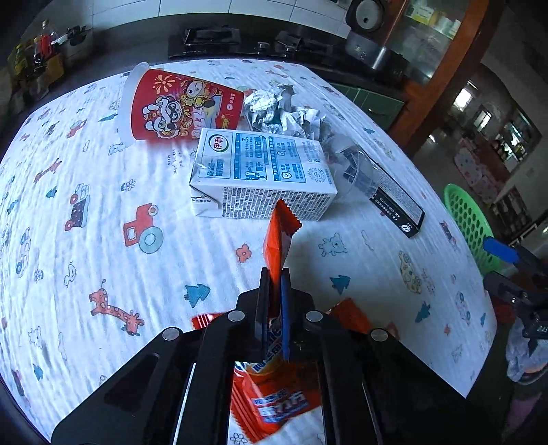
**Question:** How much distance separates the camera from the orange wrapper near (x=278, y=240)?
(A) 2.2 inches (B) 23.1 inches (C) 4.8 inches (D) 10.5 inches
**Answer:** C

**Question:** Which is the more distant of pixel (x=366, y=256) and pixel (x=236, y=323)?
(A) pixel (x=366, y=256) (B) pixel (x=236, y=323)
**Answer:** A

**Question:** Check if pixel (x=190, y=137) is closer to camera than the bench near (x=103, y=205).
(A) No (B) Yes
**Answer:** A

**Question:** distance camera pixel (x=215, y=326)
(A) 1.4 inches (B) 5.4 inches (C) 10.4 inches (D) 2.8 inches
**Answer:** D

**Question:** So how far away from us is pixel (x=210, y=44) in this picture?
(A) 31.8 inches (B) 12.2 inches (C) 19.7 inches
**Answer:** C

